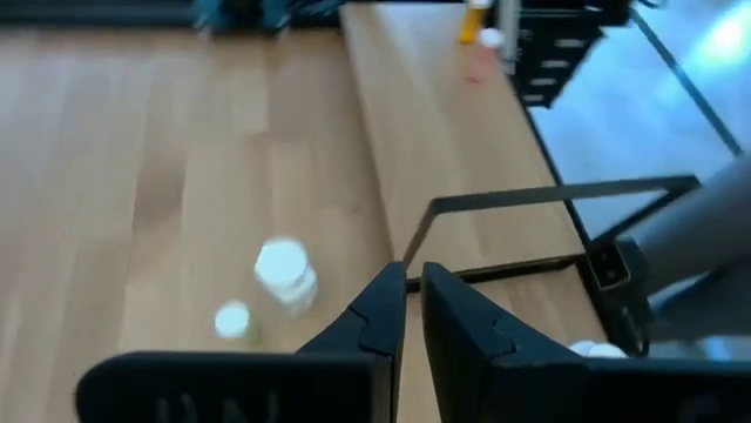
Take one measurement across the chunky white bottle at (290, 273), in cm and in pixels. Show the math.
True span ≈ 4.1 cm
Endpoints: (262, 285), (310, 265)
Apparent span = √((310 − 262)² + (285 − 265)²) = 52 px
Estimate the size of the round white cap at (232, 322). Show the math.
True span ≈ 2.8 cm
Endpoints: (232, 301), (232, 337)
Apparent span = 337 − 301 = 36 px
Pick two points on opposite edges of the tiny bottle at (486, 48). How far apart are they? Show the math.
True span ≈ 6.7 cm
Endpoints: (479, 82), (491, 28)
Apparent span = √((491 − 479)² + (82 − 28)²) = 55 px
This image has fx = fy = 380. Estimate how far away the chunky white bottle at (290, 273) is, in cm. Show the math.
Distance = focal length × true span / apparent span = 380 × 4.1 / 52 = 30.0 cm
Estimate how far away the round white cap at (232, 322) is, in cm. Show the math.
Distance = focal length × true span / apparent span = 380 × 2.8 / 36 = 29.6 cm
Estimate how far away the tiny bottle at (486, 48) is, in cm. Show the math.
Distance = focal length × true span / apparent span = 380 × 6.7 / 55 = 46.3 cm
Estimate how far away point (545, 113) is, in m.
1.70
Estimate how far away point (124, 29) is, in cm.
51.7
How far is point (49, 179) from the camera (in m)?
0.40
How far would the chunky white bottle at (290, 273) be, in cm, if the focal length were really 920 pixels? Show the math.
Distance = focal length × true span / apparent span = 920 × 4.1 / 52 = 72.5 cm
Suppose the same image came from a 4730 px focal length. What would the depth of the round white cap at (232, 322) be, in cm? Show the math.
Distance = focal length × true span / apparent span = 4730 × 2.8 / 36 = 367.9 cm
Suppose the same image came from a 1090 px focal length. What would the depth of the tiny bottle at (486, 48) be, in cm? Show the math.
Distance = focal length × true span / apparent span = 1090 × 6.7 / 55 = 132.8 cm
